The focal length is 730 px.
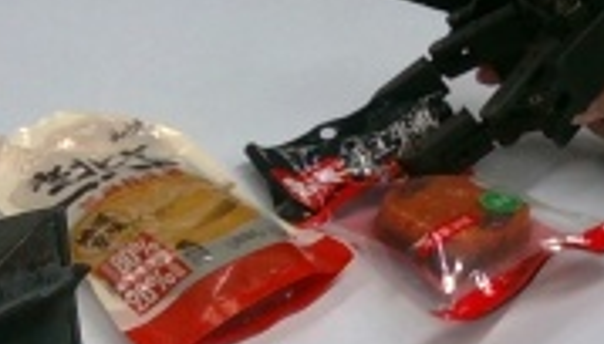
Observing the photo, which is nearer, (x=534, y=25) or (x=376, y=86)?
(x=534, y=25)

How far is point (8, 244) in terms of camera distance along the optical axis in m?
0.082

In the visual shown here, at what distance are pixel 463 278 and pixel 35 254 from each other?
0.198 meters

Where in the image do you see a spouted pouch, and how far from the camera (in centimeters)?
[133, 231], 27.0 centimeters

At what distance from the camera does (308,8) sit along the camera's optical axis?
0.567 meters

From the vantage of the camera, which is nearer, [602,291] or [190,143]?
[602,291]

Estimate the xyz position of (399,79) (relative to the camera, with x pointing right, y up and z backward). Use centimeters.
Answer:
(5.0, 4.6, -37.0)

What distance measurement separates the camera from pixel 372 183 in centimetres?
31.4

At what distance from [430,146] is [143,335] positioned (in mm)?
151

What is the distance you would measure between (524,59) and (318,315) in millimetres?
149

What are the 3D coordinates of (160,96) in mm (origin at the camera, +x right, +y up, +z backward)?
(-77, 41, -412)

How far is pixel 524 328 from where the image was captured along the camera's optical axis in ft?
0.872

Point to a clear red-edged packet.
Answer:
(460, 224)

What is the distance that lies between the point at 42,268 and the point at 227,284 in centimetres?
16.2

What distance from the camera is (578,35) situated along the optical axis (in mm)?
305

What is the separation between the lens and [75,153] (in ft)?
1.081

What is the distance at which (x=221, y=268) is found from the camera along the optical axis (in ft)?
0.823

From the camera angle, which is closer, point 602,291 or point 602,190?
point 602,291

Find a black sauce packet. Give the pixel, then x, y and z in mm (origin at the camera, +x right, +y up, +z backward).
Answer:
[352,150], at (23, 9, -324)

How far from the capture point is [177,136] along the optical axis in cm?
34.7
